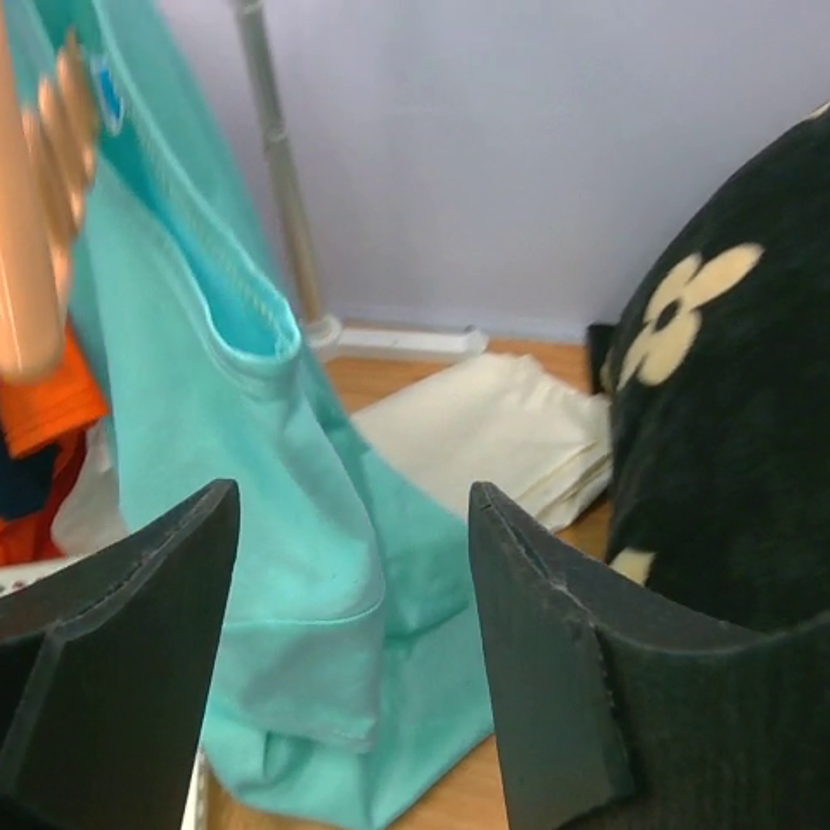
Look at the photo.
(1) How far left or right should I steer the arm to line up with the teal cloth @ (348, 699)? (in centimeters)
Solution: 1.1cm to the left
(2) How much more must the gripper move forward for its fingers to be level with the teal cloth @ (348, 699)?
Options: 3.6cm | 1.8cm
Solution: 3.6cm
